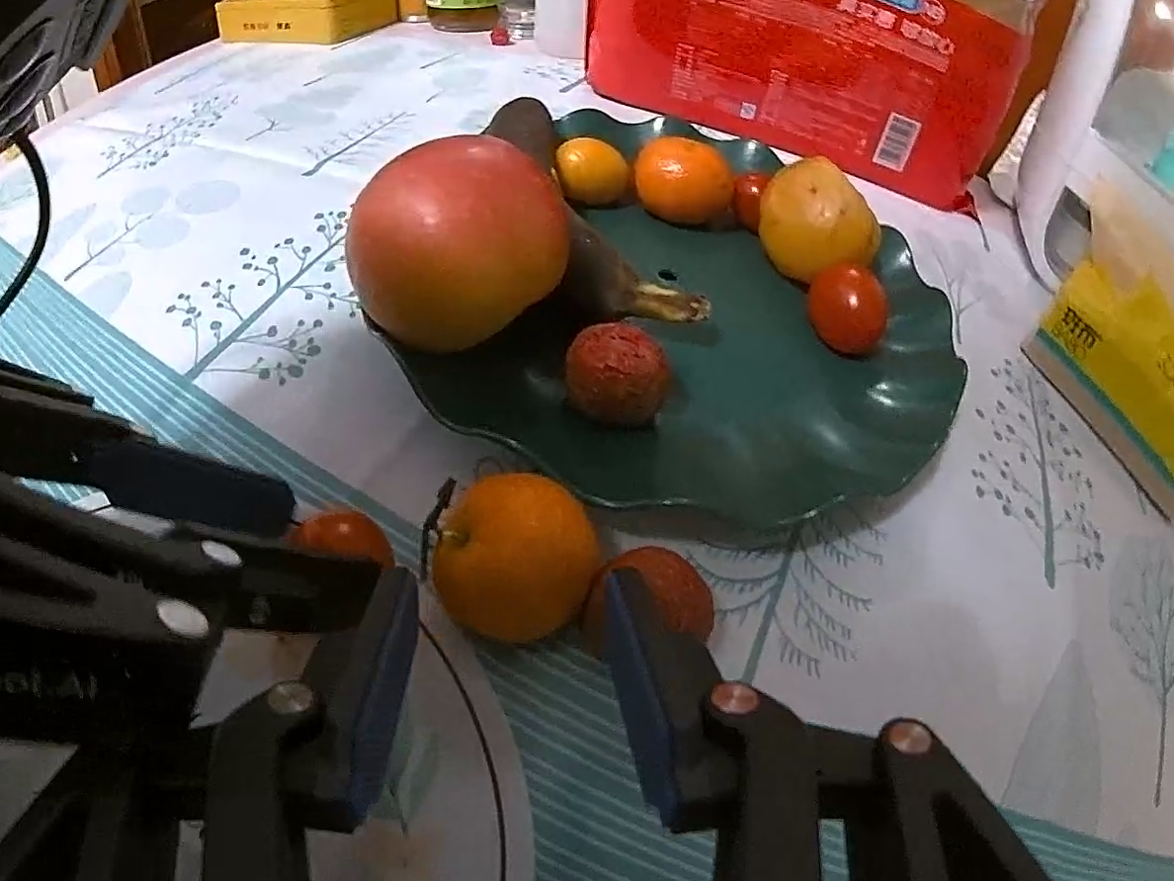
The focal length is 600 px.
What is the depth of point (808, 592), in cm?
15.7
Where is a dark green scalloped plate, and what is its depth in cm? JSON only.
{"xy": [773, 429], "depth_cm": 18.6}
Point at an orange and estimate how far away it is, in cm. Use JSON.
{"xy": [515, 559], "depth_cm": 12.6}
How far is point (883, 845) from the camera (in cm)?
5.0
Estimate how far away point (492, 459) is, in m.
0.18
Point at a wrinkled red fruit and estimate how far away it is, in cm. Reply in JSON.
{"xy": [619, 372], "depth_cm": 16.9}
